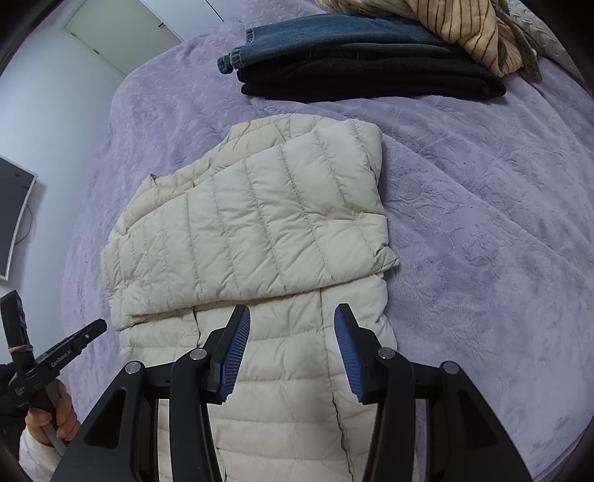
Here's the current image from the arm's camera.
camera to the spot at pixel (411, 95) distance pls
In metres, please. 0.234 m.
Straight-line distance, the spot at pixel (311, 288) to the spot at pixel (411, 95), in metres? 0.298 m.
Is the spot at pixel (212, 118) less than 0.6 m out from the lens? Yes.
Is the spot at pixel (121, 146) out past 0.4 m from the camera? Yes.
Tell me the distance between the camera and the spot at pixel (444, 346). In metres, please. 0.143 m.
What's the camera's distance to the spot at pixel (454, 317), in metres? 0.146 m.
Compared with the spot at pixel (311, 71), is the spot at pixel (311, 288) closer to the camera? Yes.
